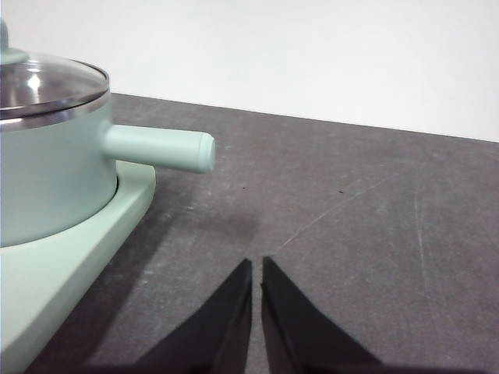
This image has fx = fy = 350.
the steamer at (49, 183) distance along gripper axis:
0.116 m
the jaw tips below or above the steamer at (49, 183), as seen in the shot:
below
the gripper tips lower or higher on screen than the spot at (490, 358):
higher
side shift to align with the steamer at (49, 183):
0.138 m to the left
